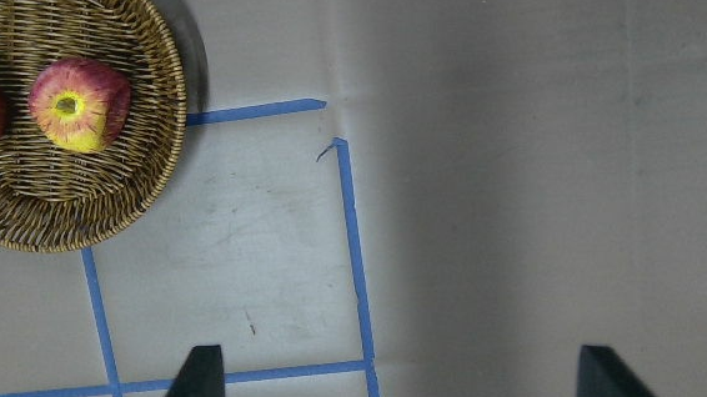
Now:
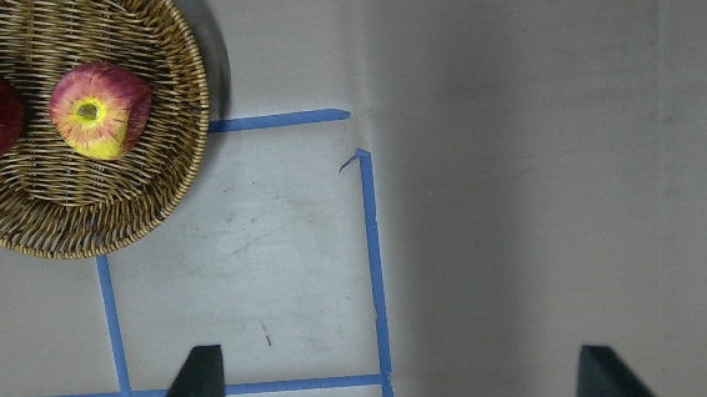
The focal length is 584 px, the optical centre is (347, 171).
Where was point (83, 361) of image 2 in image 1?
[71, 354]
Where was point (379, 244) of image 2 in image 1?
[358, 231]
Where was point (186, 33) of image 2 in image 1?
[161, 26]
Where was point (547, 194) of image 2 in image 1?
[522, 177]
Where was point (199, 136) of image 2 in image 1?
[177, 128]
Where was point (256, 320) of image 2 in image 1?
[240, 309]
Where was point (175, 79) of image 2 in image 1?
[153, 73]
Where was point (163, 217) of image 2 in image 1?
[143, 209]
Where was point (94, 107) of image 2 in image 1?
[72, 101]
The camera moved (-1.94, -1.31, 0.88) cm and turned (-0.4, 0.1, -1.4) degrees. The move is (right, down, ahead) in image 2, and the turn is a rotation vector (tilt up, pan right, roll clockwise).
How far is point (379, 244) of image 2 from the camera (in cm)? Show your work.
In image 1: (358, 231)
Lens distortion: small
With the camera's turn undone = (358, 231) rotated by (0.4, -0.1, 1.4) degrees = (356, 227)
Parallax in x = 356 - 379 = -23 px
Pixels from centre = 356 - 347 = 9 px
Depth = (focal length * move right - pixels from centre * move ahead) / parallax = (584 * (-1.94) - 9 * 0.88) / (-23) = (-1132.96 - 7.92) / (-23) = -1140.88 / (-23) = 49.6 cm
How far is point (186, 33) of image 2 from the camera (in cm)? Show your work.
In image 1: (161, 26)
Lens distortion: small
With the camera's turn undone = (161, 26) rotated by (0.4, -0.1, 1.4) degrees = (163, 17)
Parallax in x = 163 - 186 = -23 px
Pixels from centre = 163 - 347 = -184 px
Depth = (focal length * move right - pixels from centre * move ahead) / parallax = (584 * (-1.94) - (-184) * 0.88) / (-23) = (-1132.96 - (-161.92)) / (-23) = -971.04 / (-23) = 42.2 cm
